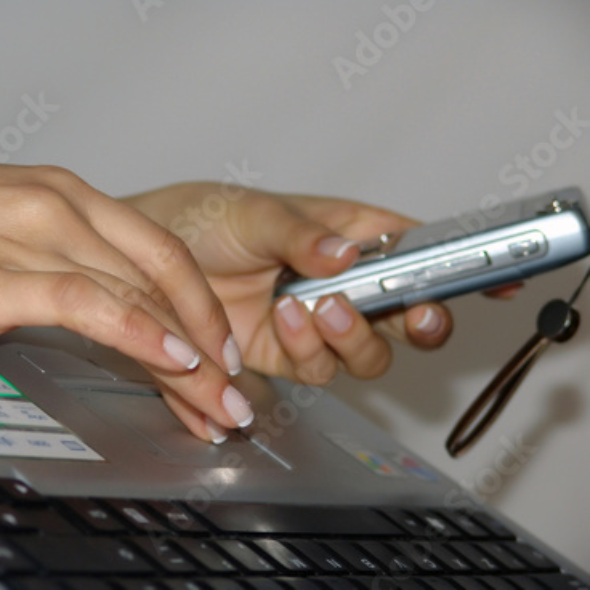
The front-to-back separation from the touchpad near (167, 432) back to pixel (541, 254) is 4.5 in.
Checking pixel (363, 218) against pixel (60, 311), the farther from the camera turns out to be pixel (363, 218).
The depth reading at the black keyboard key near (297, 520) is 22.8 in.
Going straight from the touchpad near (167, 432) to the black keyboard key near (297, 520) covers 2.6 in.
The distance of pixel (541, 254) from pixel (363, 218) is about 6.0 in.
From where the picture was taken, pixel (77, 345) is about 26.2 in away.
